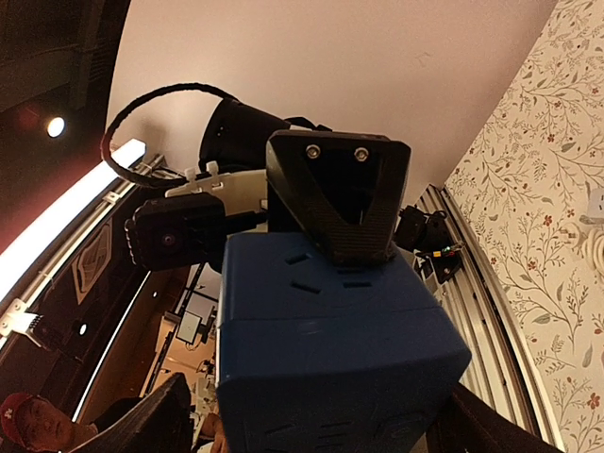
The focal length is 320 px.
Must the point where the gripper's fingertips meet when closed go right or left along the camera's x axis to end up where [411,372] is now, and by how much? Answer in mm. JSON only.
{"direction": "right", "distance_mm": 22}

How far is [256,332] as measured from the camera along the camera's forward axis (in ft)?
0.21

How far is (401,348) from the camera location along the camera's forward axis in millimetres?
63

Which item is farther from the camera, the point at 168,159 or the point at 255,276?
the point at 168,159

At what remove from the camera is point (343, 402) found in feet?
0.20

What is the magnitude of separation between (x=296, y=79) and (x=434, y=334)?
2.442 feet

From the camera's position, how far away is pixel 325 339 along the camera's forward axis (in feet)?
0.21

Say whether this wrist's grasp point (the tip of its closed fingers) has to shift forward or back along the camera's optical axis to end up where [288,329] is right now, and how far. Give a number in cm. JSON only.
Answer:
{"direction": "back", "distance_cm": 2.7}

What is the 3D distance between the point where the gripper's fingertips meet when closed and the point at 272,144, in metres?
0.10

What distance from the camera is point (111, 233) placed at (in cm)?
352.2

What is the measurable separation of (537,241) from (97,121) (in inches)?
127.12

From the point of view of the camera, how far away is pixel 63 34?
1671 millimetres

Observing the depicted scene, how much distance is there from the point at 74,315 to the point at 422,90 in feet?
13.16

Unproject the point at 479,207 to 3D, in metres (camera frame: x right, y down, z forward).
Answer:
(0.367, -0.036, 0.602)

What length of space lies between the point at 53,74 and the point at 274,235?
2.79 meters

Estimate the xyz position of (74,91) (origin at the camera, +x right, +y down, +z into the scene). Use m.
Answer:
(-1.920, -1.117, 2.061)

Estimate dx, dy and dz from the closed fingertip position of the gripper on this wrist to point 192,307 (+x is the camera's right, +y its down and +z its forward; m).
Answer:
(-1.352, 0.957, 3.606)

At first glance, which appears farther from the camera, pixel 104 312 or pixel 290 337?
pixel 104 312

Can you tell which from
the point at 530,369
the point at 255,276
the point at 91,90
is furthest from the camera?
the point at 91,90

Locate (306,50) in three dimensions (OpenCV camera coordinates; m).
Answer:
(0.006, -0.401, 0.669)

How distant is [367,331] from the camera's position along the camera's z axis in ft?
0.22

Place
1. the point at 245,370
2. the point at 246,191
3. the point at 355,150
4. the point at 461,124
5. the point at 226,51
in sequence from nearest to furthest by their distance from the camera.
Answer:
the point at 245,370 → the point at 355,150 → the point at 246,191 → the point at 226,51 → the point at 461,124

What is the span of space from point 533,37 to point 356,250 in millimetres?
865

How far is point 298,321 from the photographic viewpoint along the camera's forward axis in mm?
69

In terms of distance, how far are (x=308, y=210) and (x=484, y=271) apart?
0.54m

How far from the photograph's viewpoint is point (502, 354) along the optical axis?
404 mm
